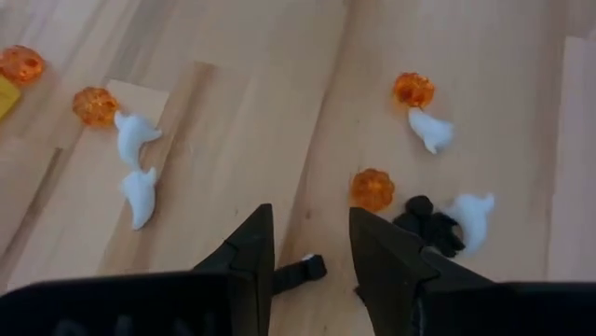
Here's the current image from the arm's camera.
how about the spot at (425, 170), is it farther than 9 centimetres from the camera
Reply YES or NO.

YES

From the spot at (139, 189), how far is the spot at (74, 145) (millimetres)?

58 millimetres

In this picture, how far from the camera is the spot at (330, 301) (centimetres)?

15.4 centimetres

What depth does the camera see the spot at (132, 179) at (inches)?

6.3 inches

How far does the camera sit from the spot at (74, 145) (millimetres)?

178 millimetres

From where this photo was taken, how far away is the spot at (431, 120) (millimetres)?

167 millimetres

